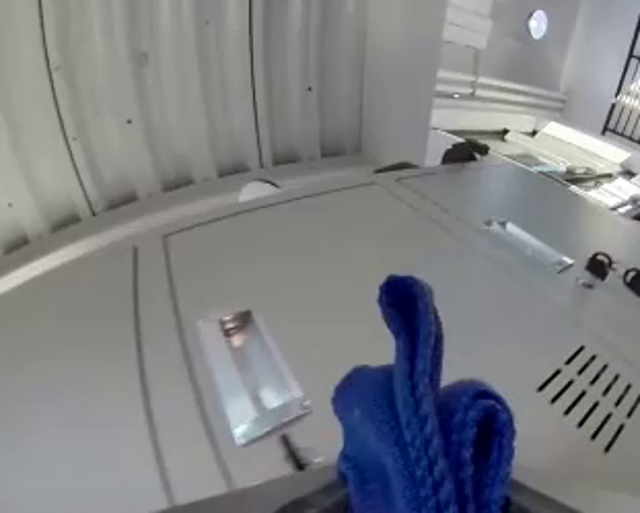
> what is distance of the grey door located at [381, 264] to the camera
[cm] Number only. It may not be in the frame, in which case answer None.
26.7
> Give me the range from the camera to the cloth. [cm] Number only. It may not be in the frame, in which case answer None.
6.2
